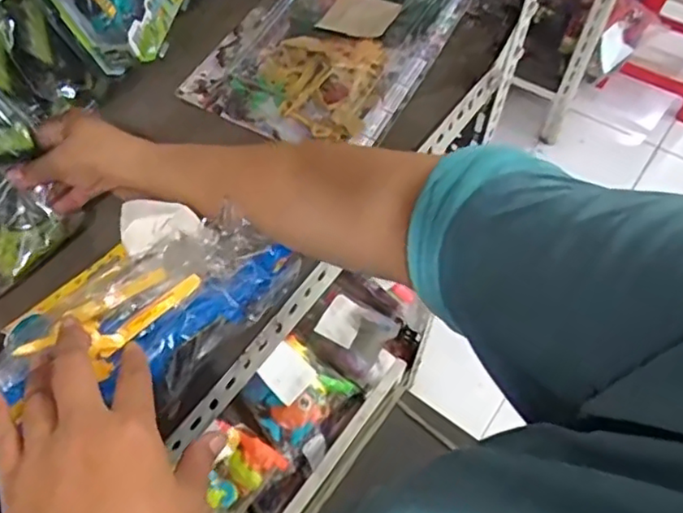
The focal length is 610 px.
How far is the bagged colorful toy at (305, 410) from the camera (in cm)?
83.8
